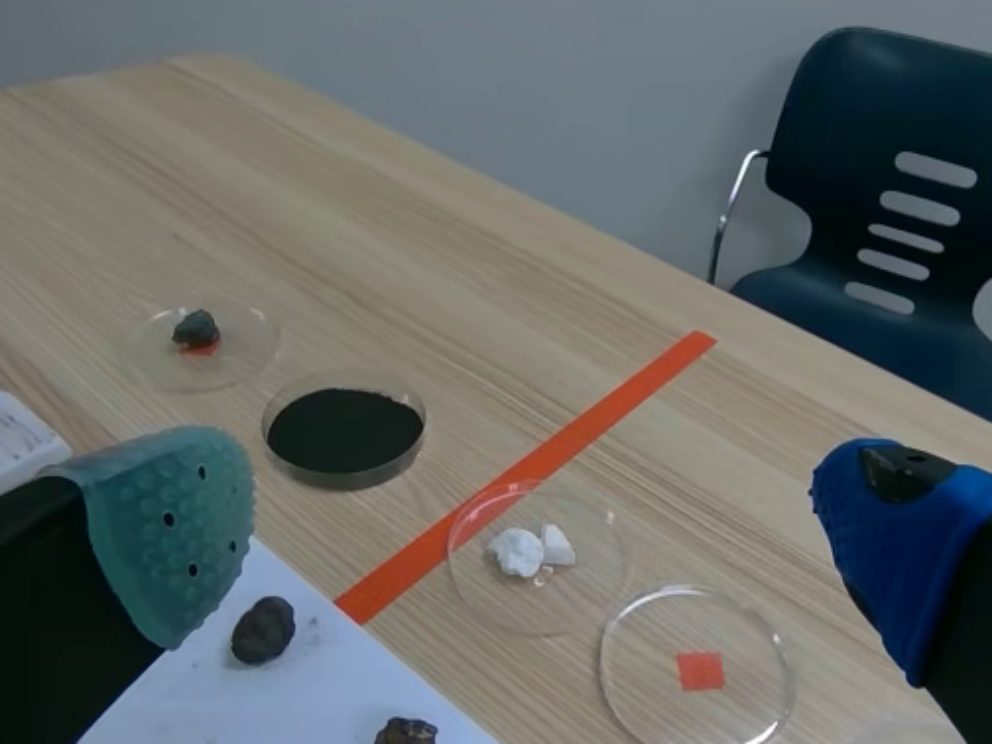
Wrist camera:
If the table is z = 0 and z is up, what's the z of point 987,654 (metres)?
0.246
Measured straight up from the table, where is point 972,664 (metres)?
0.243
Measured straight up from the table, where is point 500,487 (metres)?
0.000
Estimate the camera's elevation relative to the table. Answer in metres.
0.315
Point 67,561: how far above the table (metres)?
0.243
